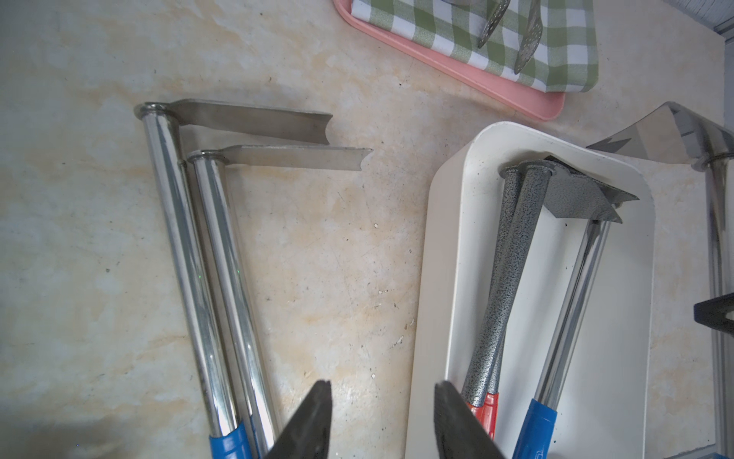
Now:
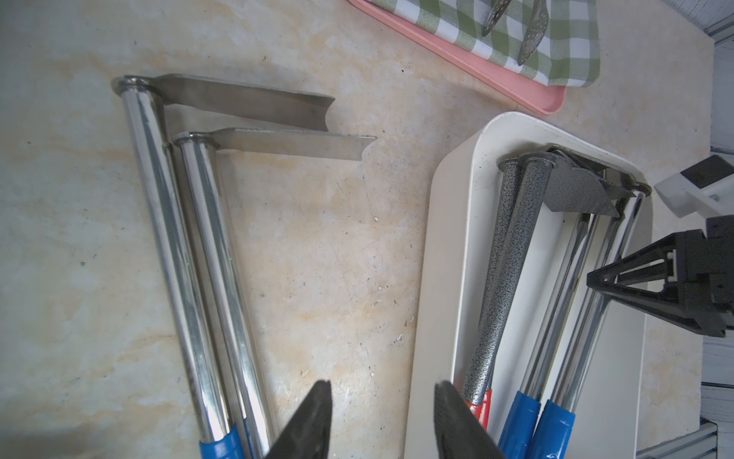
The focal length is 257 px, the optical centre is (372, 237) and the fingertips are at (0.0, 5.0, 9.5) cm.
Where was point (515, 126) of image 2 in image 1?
[509, 135]
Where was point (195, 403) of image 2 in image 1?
[205, 400]
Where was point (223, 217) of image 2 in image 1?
[232, 227]
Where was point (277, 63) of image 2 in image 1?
[281, 83]
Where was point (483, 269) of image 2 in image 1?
[486, 273]
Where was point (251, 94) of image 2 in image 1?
[258, 114]
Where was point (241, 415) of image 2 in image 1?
[247, 412]
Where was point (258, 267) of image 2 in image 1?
[264, 273]
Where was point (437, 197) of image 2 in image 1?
[434, 204]
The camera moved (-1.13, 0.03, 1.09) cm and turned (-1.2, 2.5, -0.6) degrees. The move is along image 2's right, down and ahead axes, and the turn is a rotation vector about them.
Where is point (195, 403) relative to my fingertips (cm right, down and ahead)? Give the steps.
In image 1: (205, 400)
Lens distortion: small
With the camera's turn undone = (205, 400) rotated by (1.2, -2.5, 0.6) degrees = (189, 395)
Shift in y = 395 − 403 = -8 px, too small to triangulate
Depth ≈ 18.4 cm
Right of the camera ≈ -12.8 cm
Down from the camera ≈ 11.1 cm
From the fingertips = (right, down, depth) − fingertips = (-12.8, 11.1, 18.4) − (0.0, 5.0, 9.5) = (-12.8, 6.1, 8.9) cm
Between the fingers? no
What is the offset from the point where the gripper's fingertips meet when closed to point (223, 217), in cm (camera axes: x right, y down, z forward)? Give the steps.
In image 1: (232, 227)
Lens distortion: small
With the camera's turn undone = (232, 227) rotated by (1.2, -2.5, 0.6) degrees = (217, 220)
Shift in x = 217 − 223 = -6 px, too small to triangulate
Depth ≈ 18.9 cm
Right of the camera ≈ -11.0 cm
Down from the camera ≈ -1.3 cm
From the fingertips = (right, down, depth) − fingertips = (-11.0, -1.3, 18.9) − (0.0, 5.0, 9.5) = (-11.0, -6.3, 9.4) cm
Between the fingers? no
